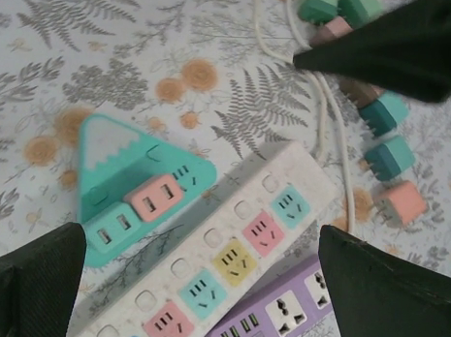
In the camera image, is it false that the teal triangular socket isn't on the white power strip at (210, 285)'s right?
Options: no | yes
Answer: no
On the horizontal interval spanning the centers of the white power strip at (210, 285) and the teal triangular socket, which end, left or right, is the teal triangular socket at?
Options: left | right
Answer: left
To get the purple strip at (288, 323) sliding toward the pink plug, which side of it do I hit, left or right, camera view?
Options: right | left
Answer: right
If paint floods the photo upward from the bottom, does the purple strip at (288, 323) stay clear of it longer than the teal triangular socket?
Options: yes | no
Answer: no
